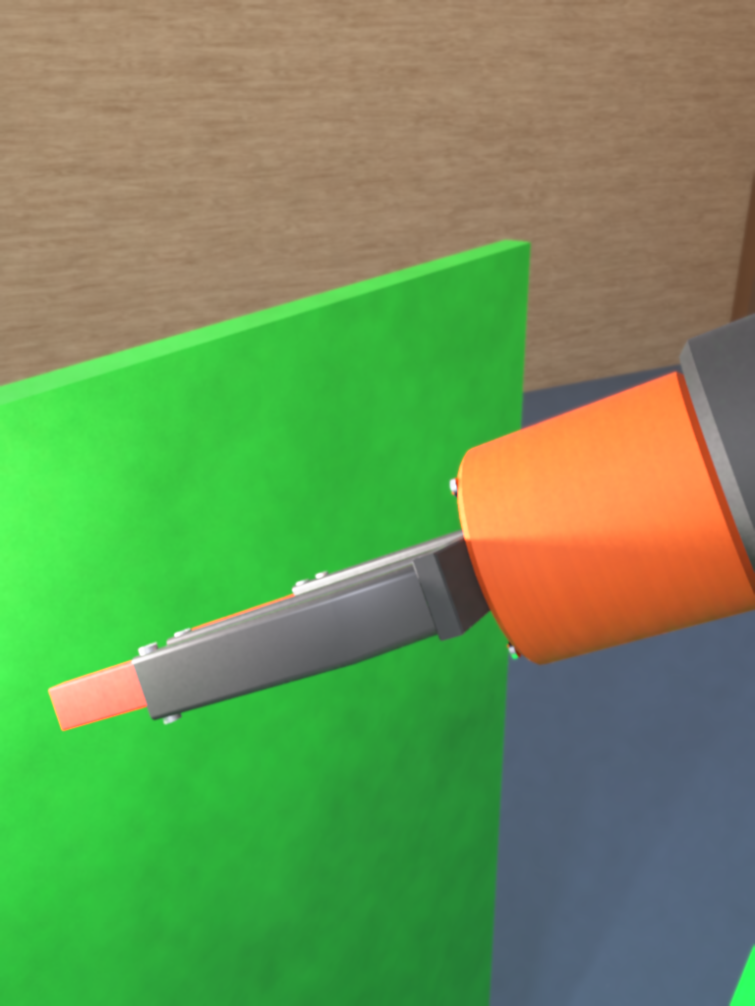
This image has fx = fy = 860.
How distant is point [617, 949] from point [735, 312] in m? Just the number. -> 3.46
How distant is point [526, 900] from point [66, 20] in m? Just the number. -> 2.66
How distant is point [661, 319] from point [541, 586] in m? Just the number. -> 4.08
